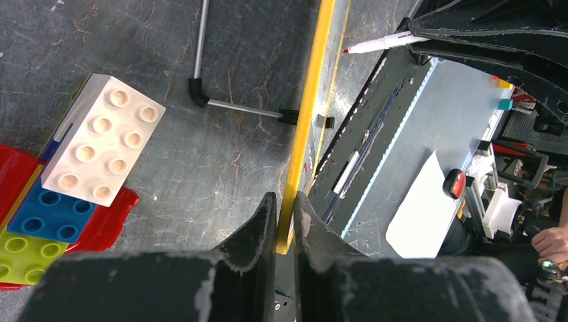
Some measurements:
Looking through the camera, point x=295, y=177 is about 12.9 cm away.
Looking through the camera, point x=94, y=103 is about 14.2 cm away.
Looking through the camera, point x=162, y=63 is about 22.8 cm away.
